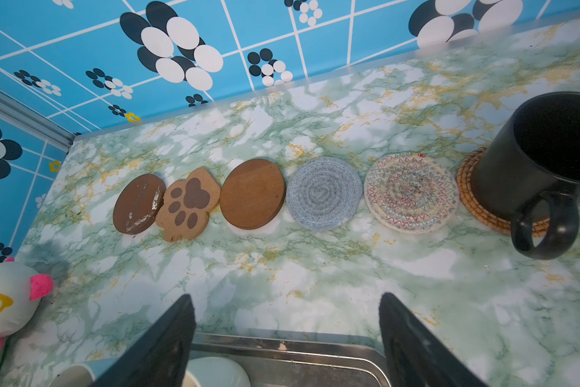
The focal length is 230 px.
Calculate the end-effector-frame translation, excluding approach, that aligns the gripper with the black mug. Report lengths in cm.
20.6 right / 0.5 up
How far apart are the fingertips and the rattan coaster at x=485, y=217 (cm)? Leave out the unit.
28.5
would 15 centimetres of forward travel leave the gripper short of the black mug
nope
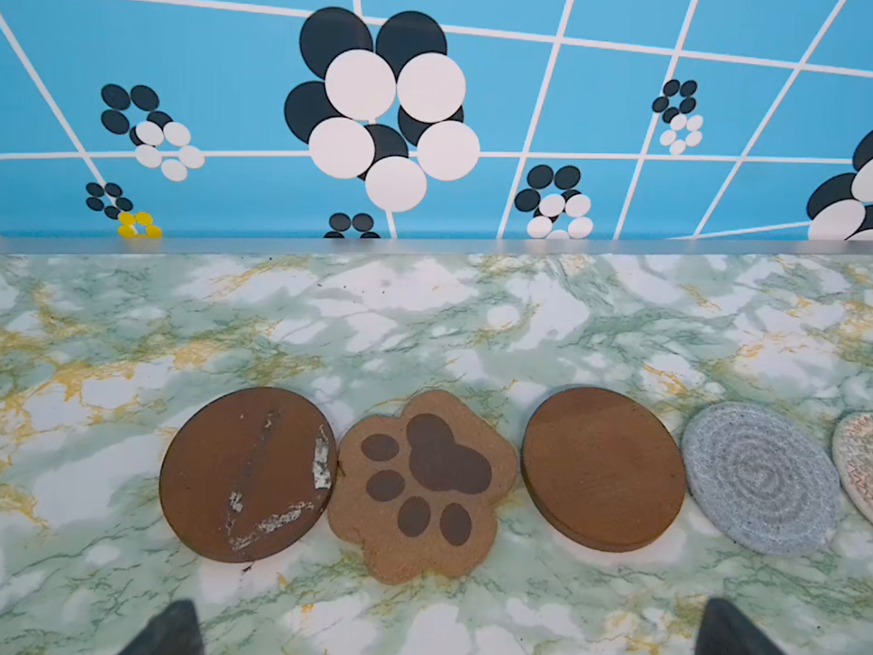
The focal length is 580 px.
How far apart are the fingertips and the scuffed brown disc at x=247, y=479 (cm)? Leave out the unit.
31.0
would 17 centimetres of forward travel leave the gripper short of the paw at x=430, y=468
yep
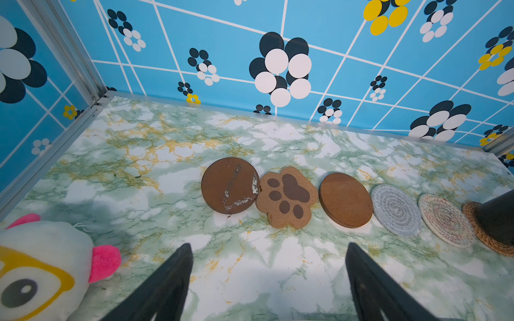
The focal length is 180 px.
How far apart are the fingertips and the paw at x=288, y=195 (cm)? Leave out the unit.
27.0
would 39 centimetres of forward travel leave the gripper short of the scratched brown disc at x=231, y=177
nope
